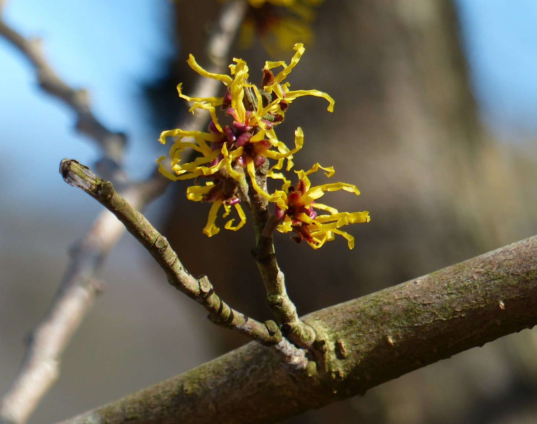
<question>Determine whether the yellow petal strand at <187, 135> is positioned at a distance of less than 30 cm from the camera. Yes or no?</question>
<answer>yes</answer>
<question>Please tell me the depth of the bare twig at <175, 266> as seen from the camera.</question>
<answer>13.1 cm</answer>
<question>How much distance separates the camera from the woody stem at <273, 270>?</question>
<answer>14.4 cm</answer>
<question>Point <234, 362> and the flower cluster at <253, 153>: which is further from the camera?</question>
<answer>point <234, 362></answer>
<question>Please tell me the depth of the yellow ribbon-like petal at <208, 74> as seen from the camera.</question>
<answer>14.3 cm</answer>
<question>Now find how far the yellow petal strand at <187, 135> is from the woody stem at <273, 270>.</question>
<answer>3.4 cm</answer>
